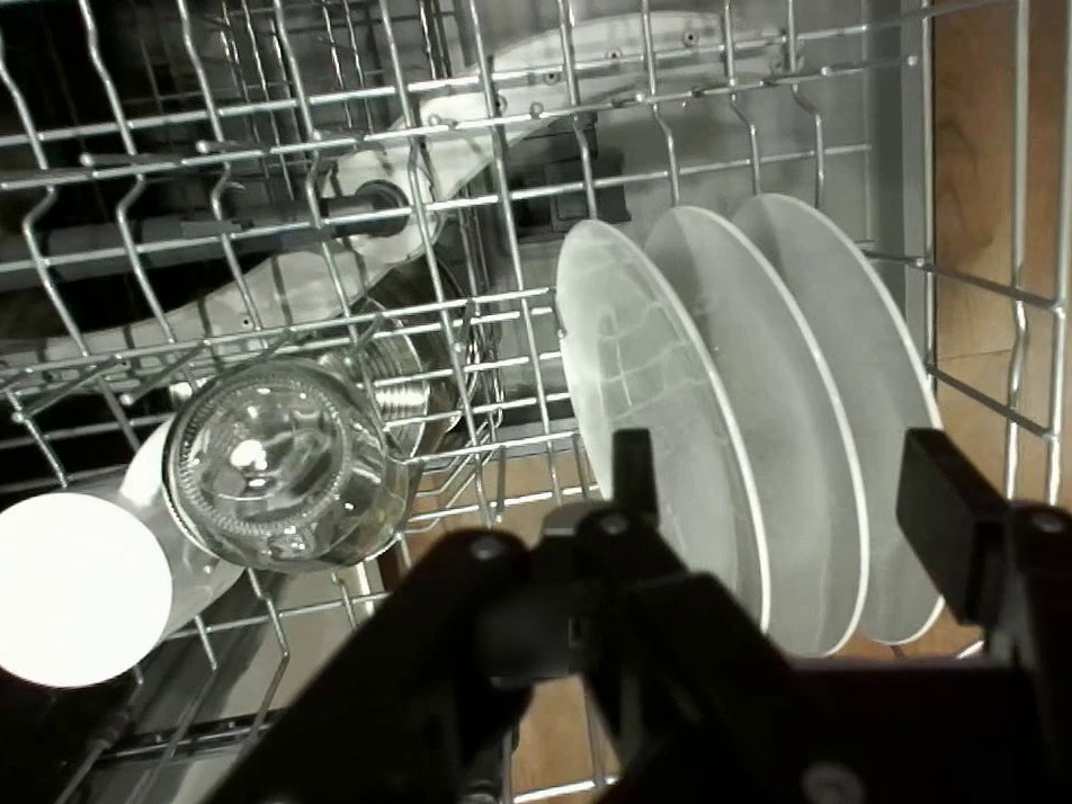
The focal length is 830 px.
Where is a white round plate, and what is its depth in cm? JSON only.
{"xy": [731, 289], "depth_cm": 31.9}
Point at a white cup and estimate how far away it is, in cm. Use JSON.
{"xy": [90, 577], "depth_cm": 34.0}
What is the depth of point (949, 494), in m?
0.141
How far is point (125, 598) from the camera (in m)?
0.342
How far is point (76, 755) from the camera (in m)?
0.419
